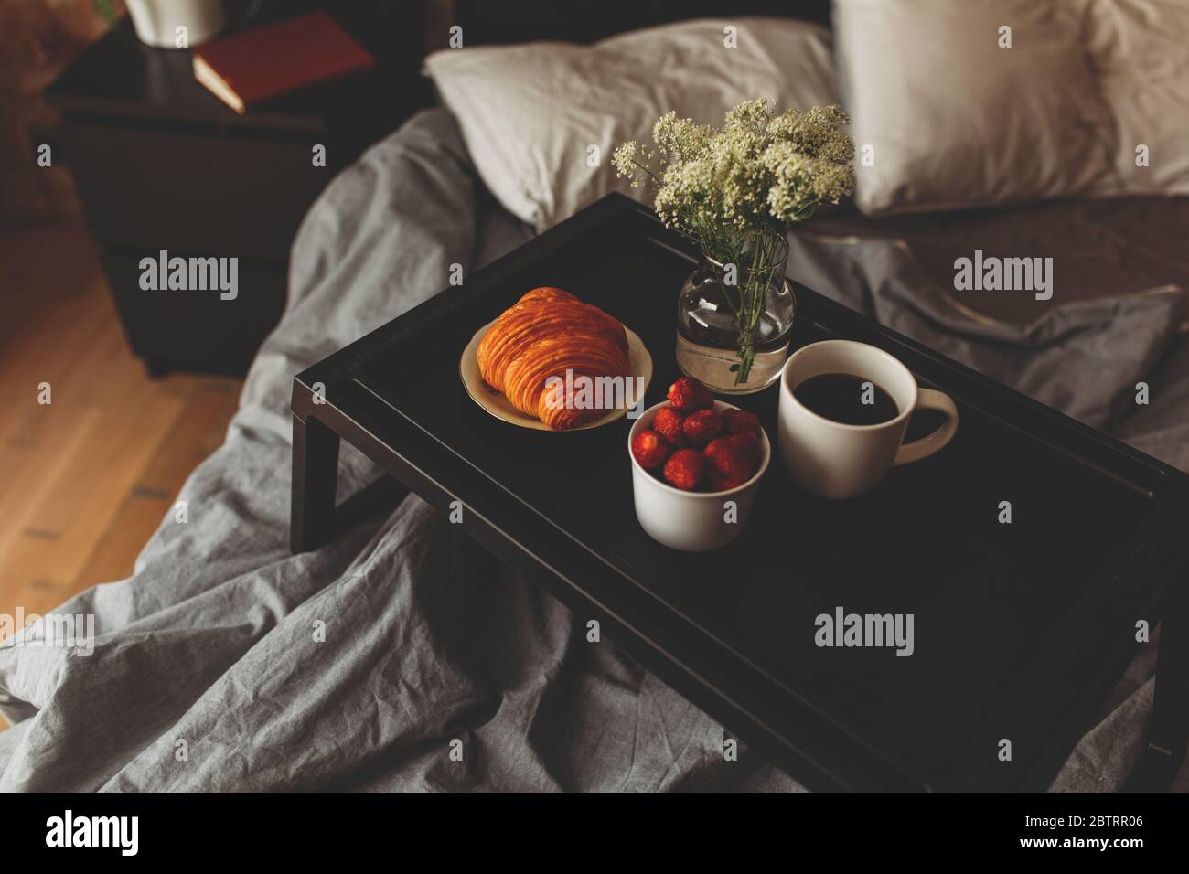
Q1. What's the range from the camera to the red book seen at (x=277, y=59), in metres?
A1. Depth: 1.733 m.

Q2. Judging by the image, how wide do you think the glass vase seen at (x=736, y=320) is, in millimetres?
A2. About 97 mm.

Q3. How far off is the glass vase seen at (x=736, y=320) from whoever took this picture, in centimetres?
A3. I'd estimate 122.4 cm.

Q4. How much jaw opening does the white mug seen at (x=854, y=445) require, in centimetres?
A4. 12.0 cm or so.

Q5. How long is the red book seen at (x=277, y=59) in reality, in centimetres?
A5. About 19.9 cm.

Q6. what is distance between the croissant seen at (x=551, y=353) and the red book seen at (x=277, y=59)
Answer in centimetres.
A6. Around 74.3 cm, point to point.

